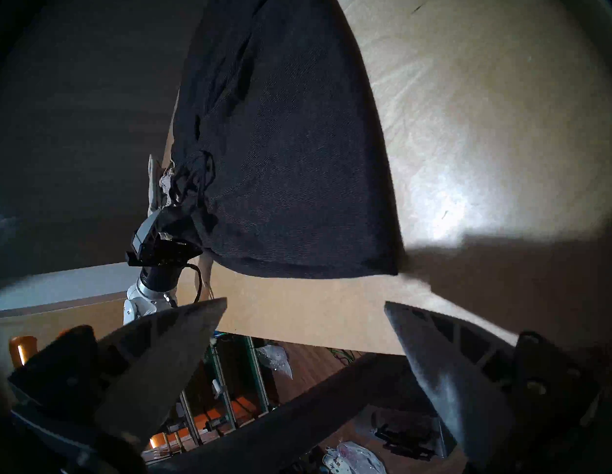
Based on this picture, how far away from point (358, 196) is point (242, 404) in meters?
2.488

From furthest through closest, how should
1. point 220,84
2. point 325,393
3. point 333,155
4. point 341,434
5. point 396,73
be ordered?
point 341,434 > point 325,393 > point 220,84 > point 333,155 > point 396,73

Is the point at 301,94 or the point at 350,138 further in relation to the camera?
the point at 301,94

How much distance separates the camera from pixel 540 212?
0.087 meters

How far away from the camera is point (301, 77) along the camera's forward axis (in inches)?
6.99

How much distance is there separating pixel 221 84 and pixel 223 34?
0.092 m

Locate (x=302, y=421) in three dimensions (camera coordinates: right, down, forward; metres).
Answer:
(-0.008, 0.410, 0.483)

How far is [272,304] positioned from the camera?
28.2 cm

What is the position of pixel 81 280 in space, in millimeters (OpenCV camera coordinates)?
(-1488, 292, 1330)

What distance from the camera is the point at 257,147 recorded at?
0.244m

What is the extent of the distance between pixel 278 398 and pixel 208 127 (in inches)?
90.10

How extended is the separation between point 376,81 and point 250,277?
0.267 meters

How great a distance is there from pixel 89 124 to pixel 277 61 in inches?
58.46

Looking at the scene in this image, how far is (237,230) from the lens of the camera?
298mm

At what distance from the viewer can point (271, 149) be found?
0.224 m

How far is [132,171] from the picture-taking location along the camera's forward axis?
1.553 m

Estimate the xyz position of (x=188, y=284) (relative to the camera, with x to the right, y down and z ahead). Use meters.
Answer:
(-0.329, 0.135, 0.646)

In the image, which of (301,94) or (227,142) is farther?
(227,142)

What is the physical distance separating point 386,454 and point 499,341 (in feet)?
5.028

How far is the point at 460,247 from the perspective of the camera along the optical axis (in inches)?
4.65

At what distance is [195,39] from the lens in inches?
13.86

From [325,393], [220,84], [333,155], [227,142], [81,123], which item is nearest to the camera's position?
[333,155]

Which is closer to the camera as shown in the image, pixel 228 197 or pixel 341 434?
pixel 228 197
